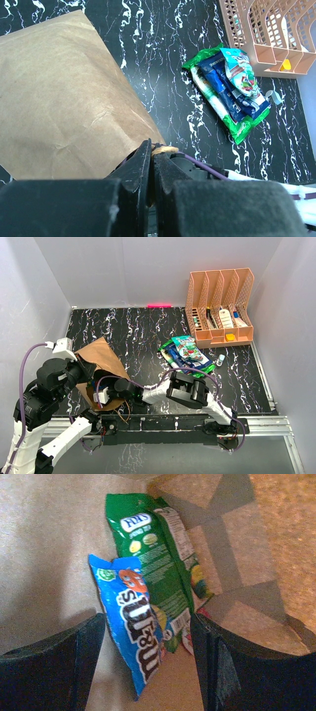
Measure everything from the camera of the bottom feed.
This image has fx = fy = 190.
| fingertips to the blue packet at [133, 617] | 2.2 centimetres |
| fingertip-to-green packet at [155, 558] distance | 8.8 centimetres |
